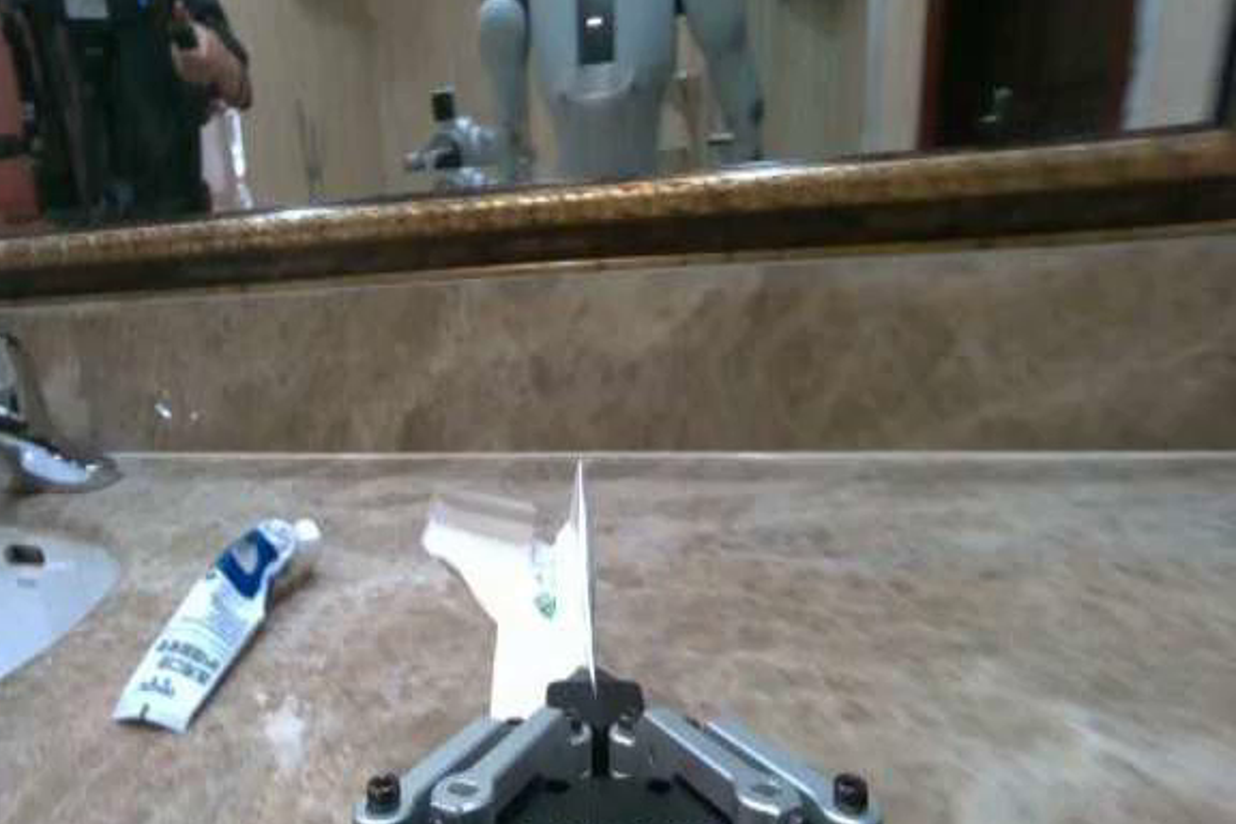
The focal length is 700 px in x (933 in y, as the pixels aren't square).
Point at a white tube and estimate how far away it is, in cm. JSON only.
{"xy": [217, 625], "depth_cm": 40.9}
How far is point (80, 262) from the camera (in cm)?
69.8
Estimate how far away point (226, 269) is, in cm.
66.7
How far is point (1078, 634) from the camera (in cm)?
37.1
